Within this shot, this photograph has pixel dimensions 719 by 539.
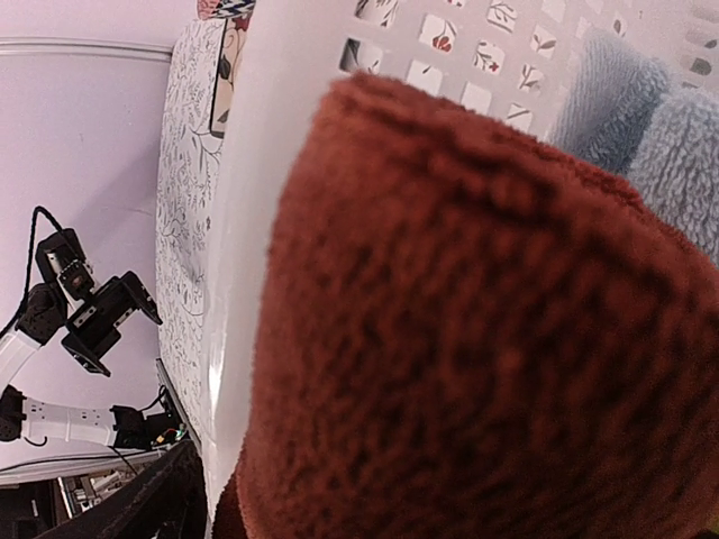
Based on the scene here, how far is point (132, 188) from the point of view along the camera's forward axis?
0.73m

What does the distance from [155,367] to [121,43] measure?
0.78 meters

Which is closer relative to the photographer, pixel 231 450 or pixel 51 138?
pixel 231 450

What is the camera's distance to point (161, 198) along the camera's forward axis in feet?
2.18

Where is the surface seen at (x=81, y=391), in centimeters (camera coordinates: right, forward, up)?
(-69.6, 74.3, -31.0)

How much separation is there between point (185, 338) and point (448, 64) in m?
0.59

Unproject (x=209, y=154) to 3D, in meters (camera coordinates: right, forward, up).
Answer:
(-0.178, 0.412, 0.132)

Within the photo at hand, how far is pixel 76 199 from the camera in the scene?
0.66 meters

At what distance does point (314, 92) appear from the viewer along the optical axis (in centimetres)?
6.1

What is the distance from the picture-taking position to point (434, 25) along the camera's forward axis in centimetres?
6.4

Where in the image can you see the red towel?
(472, 338)

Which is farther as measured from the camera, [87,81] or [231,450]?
[87,81]

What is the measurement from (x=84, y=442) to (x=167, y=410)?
1.237 ft

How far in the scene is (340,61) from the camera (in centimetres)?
6.1

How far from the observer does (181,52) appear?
0.56m

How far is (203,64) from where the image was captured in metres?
0.44

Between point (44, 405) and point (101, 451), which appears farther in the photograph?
point (101, 451)

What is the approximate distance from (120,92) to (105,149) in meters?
0.13
